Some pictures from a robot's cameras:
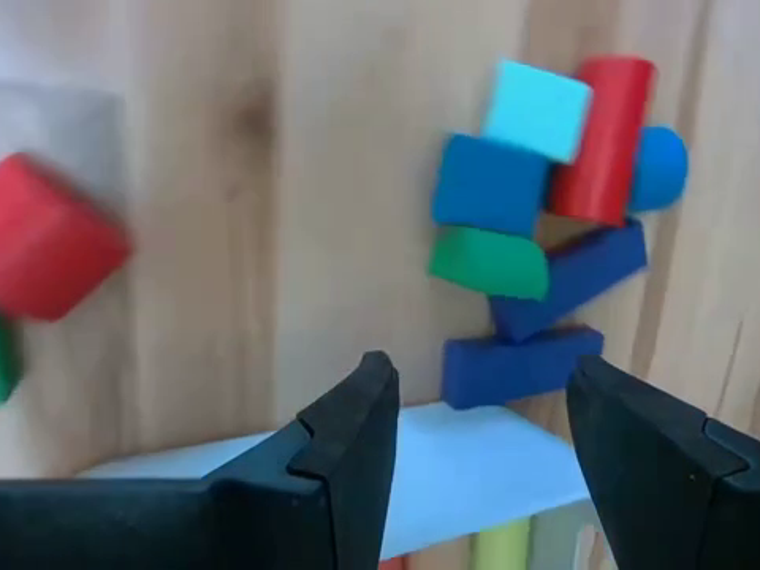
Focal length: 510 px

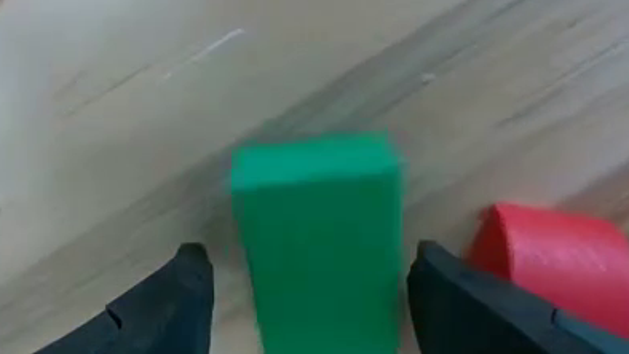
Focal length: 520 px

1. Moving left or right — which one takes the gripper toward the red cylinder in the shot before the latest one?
right
